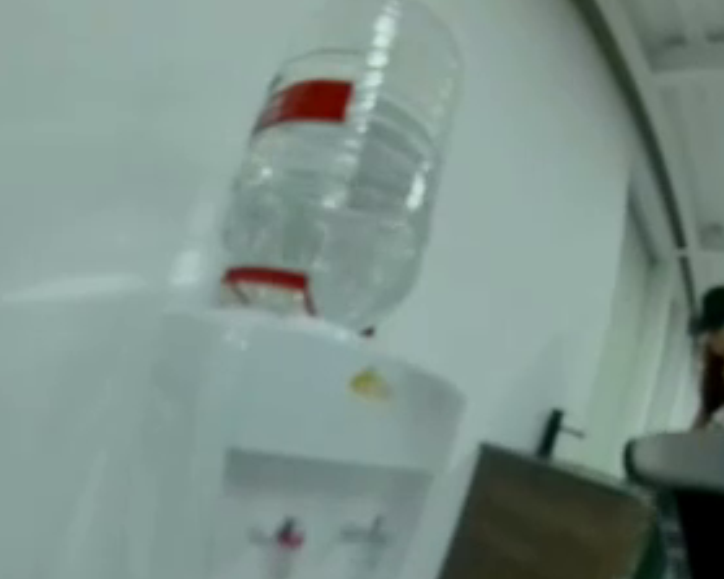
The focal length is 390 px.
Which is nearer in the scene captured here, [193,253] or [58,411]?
[58,411]

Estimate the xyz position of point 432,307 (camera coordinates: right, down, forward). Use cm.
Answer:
(16.2, 3.9, 91.9)

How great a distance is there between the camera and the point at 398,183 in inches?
17.35

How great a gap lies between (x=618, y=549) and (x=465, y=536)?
1.448ft

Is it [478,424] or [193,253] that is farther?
[478,424]

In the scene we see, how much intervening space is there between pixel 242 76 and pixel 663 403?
414.1cm

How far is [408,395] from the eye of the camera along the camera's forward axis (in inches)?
14.90

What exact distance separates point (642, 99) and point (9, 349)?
2.93 meters

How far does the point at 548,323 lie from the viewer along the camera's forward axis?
1331 millimetres

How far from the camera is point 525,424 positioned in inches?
49.45

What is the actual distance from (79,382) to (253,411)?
364mm

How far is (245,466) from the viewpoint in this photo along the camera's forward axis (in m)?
0.30

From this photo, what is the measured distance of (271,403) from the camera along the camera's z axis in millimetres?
288

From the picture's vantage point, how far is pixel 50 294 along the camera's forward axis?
1.474 feet

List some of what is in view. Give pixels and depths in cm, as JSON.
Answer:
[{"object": "dispenser", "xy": [312, 453], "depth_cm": 30.8}]

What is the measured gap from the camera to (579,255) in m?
1.51

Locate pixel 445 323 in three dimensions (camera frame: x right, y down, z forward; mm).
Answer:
(201, 77, 953)

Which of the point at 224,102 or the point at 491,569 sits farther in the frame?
the point at 491,569
